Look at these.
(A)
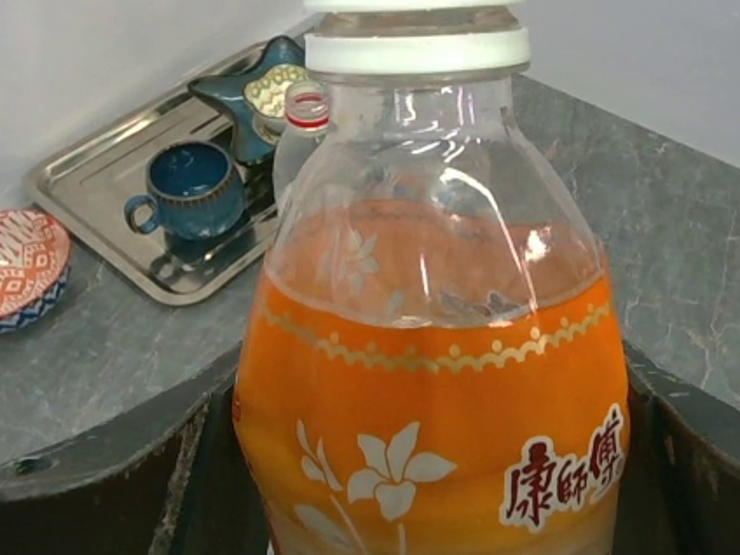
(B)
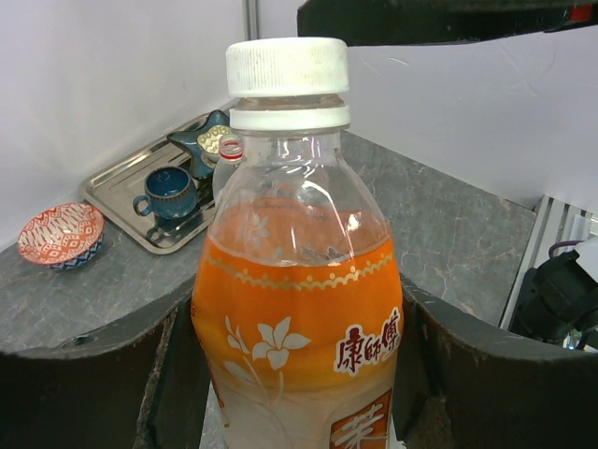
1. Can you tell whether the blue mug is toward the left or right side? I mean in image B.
Left
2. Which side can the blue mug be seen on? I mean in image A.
Left
